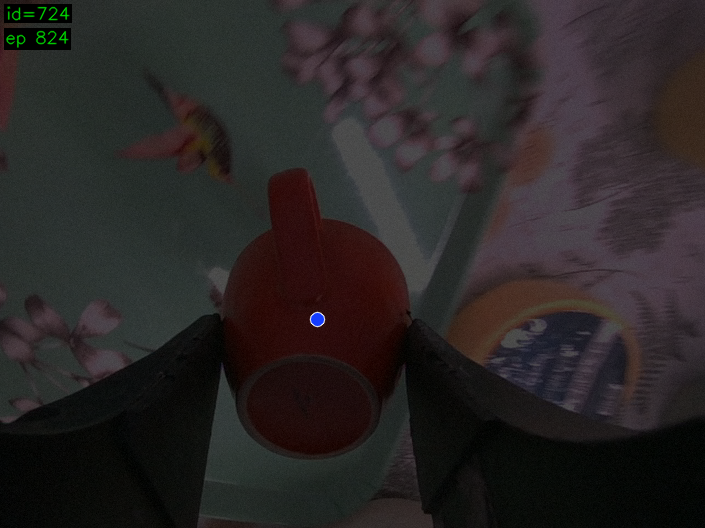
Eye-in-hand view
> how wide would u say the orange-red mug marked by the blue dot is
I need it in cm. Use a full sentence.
The width of the orange-red mug marked by the blue dot is 5.3 cm.
